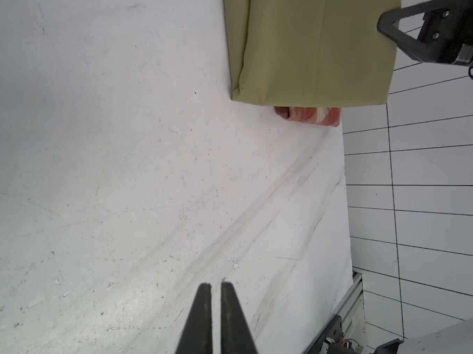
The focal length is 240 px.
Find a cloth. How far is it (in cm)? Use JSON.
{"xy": [311, 55], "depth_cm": 31.9}
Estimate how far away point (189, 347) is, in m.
0.064
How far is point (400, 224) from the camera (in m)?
0.610
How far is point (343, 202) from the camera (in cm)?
61.8
